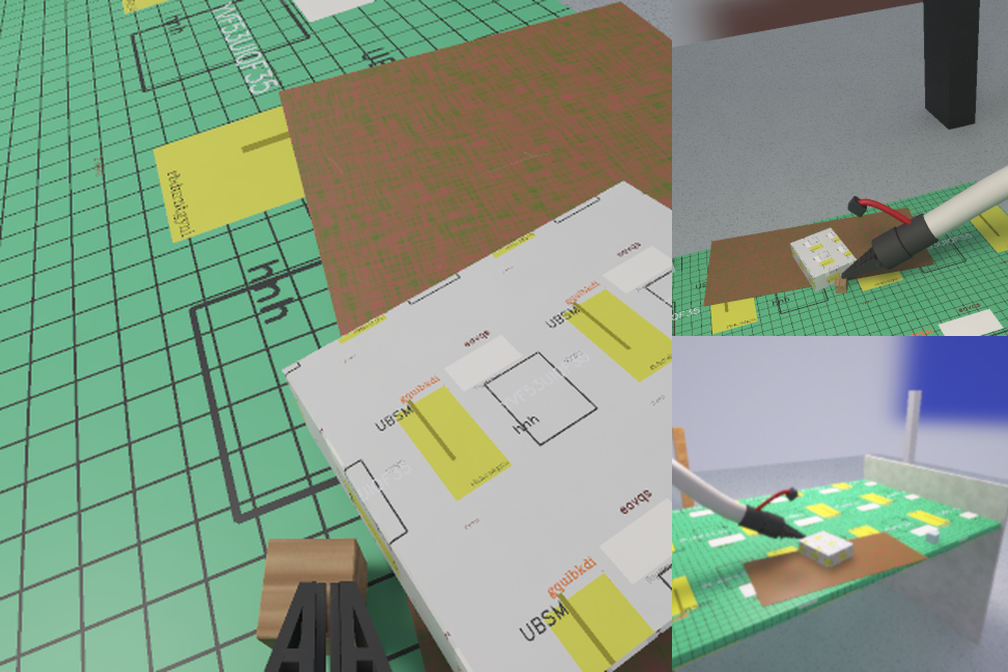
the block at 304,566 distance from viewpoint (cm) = 15.3
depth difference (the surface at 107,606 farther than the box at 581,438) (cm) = 4.0
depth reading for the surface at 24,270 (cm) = 29.3
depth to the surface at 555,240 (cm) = 18.3
